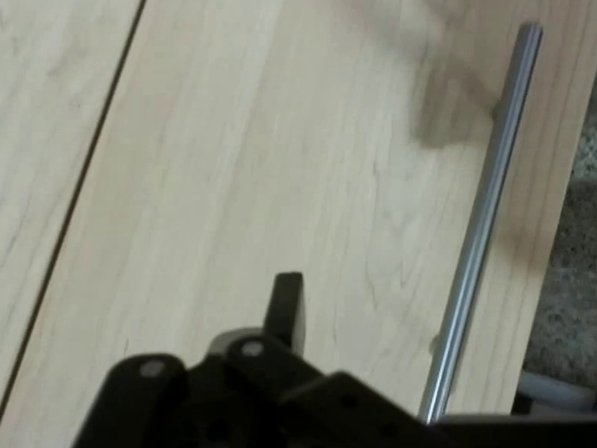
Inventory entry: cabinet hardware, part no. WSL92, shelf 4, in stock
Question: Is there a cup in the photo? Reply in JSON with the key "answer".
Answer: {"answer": "no"}

Question: So how far away from us is the wooden door at <320, 153> in this picture?
Answer: Estimated at 32.0 cm.

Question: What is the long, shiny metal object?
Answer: A bar handle

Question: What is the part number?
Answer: WSL92

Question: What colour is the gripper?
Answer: Black

Question: What's the distance to the spot at <376, 167> from the camera position?
Answer: The spot at <376, 167> sits about 32.0 cm away.

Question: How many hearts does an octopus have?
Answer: An octopus has three hearts.

